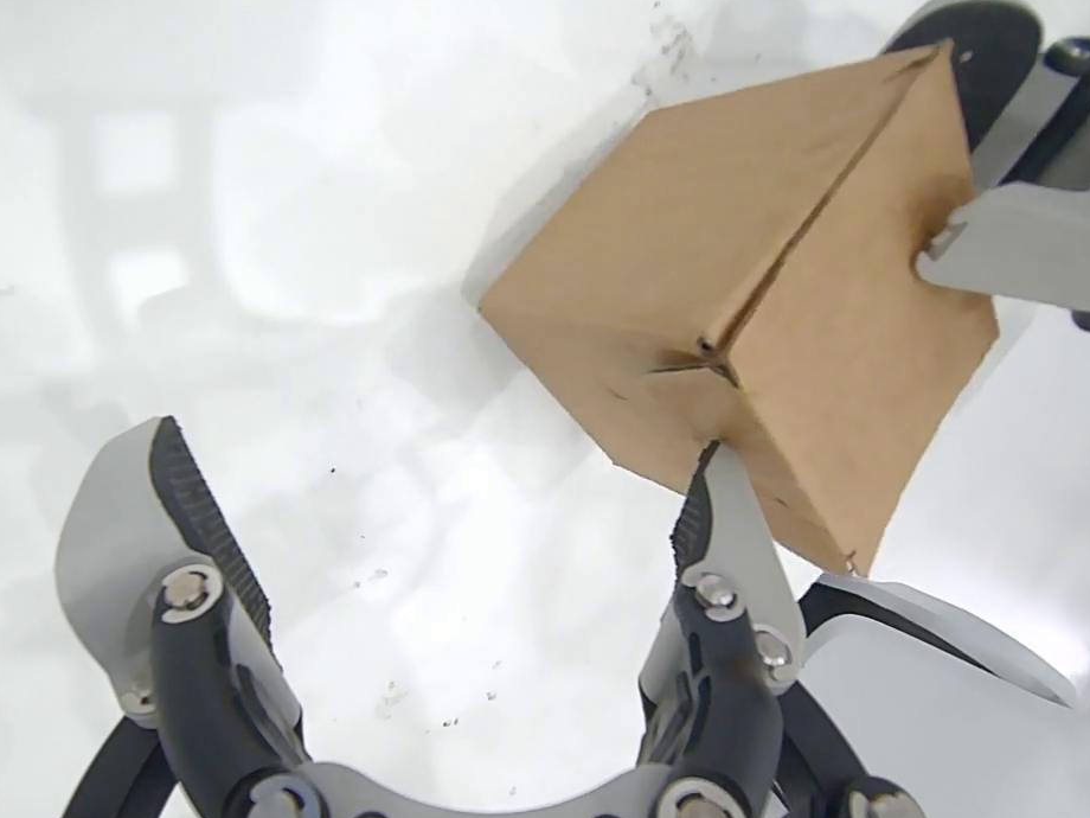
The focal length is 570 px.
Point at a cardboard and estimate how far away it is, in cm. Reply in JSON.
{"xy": [725, 282], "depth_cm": 10.3}
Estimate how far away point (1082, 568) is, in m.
3.076
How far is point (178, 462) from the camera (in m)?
0.097
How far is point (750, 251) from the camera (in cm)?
10.3
